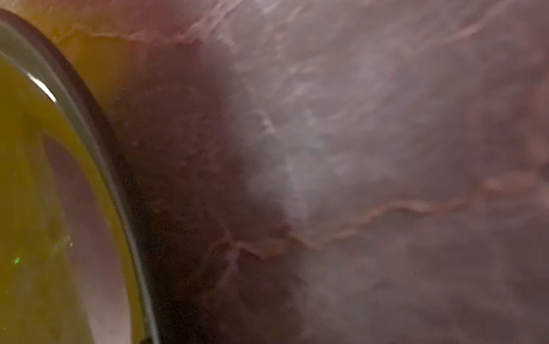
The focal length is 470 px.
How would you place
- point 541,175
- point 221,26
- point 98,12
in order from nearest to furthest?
point 541,175
point 221,26
point 98,12

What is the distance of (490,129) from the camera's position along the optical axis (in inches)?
2.76

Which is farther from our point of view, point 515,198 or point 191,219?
point 191,219

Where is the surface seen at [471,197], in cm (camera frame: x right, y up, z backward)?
(2.5, -0.2, -7.2)

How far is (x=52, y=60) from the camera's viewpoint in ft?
0.292

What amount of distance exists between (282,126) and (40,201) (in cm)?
7.8

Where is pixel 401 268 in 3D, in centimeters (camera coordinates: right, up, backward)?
(1.7, -1.2, -7.8)

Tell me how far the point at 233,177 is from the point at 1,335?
0.105 metres

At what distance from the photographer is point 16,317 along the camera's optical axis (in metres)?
0.140

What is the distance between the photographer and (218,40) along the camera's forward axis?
3.91 inches

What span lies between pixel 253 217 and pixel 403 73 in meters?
0.037

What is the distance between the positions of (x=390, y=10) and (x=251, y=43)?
2.8cm

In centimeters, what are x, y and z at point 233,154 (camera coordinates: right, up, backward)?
(-0.9, 0.4, -9.7)

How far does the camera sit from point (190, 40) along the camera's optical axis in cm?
10.5

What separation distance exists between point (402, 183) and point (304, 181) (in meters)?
0.017

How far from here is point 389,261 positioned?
0.079 m

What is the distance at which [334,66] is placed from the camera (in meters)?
0.083

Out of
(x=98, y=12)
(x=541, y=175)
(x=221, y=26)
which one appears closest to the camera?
(x=541, y=175)

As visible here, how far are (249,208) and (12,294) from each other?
0.308 ft

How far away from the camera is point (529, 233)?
0.068 meters

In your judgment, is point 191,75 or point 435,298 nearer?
point 435,298

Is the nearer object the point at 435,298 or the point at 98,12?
the point at 435,298

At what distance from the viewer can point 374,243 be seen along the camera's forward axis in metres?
0.080
